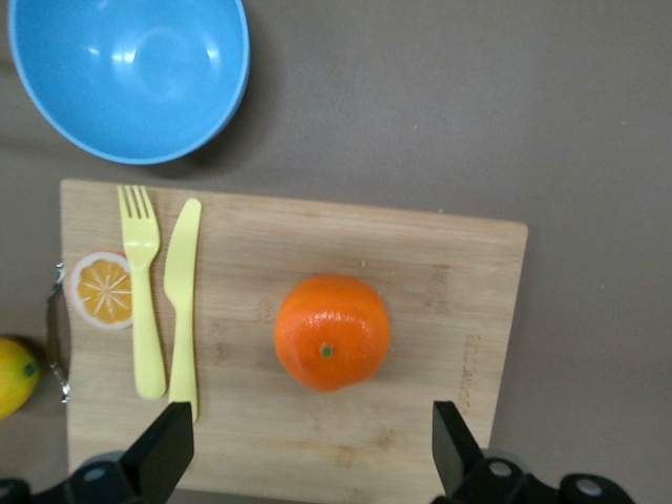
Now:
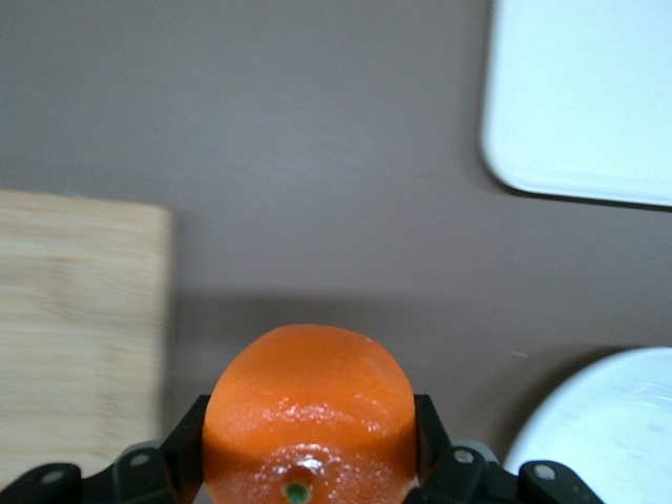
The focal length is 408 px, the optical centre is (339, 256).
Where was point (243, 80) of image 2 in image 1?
[592, 108]
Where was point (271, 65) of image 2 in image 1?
[618, 92]
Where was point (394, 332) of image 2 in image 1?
out of view
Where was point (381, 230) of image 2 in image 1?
out of view
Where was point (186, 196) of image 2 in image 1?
[534, 212]
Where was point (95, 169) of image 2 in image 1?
[462, 190]
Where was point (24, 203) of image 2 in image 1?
[418, 221]
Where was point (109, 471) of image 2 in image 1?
on the gripper
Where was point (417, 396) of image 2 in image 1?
on the gripper
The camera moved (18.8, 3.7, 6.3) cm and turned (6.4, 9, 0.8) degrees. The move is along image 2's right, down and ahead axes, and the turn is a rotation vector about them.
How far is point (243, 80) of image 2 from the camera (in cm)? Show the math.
Same point in image 1: (592, 108)
Lens distortion: small
Without the rotation = (592, 108) rotated by (-6.4, -9, -0.8) degrees = (503, 164)
Parallax in x = 503 - 243 = 260 px
Pixels from centre = 503 - 339 = 164 px
Depth = (focal length * move right - pixels from centre * move ahead) / parallax = (408 * 18.8 - 164 * 6.3) / 260 = (7670.4 - 1033.2) / 260 = 6637.2 / 260 = 25.5 cm
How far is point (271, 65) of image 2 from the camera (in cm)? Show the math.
Same point in image 1: (618, 92)
Lens distortion: small
Without the rotation = (618, 92) rotated by (-6.4, -9, -0.8) degrees = (523, 151)
Parallax in x = 523 - 271 = 252 px
Pixels from centre = 523 - 339 = 184 px
Depth = (focal length * move right - pixels from centre * move ahead) / parallax = (408 * 18.8 - 184 * 6.3) / 252 = (7670.4 - 1159.2) / 252 = 6511.2 / 252 = 25.8 cm
